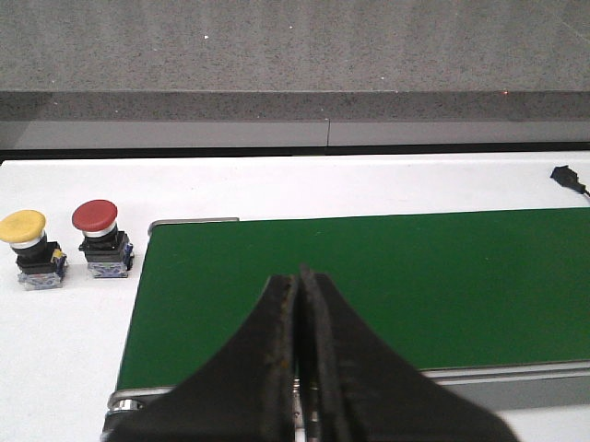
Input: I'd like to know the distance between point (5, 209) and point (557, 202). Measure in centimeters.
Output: 63.7 cm.
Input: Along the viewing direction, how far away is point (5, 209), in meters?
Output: 0.514 m.
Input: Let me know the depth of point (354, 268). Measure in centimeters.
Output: 37.1 cm.
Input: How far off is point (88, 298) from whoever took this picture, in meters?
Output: 0.429 m.
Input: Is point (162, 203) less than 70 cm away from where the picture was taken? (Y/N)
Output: Y.
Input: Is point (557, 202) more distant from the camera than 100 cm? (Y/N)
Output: N.
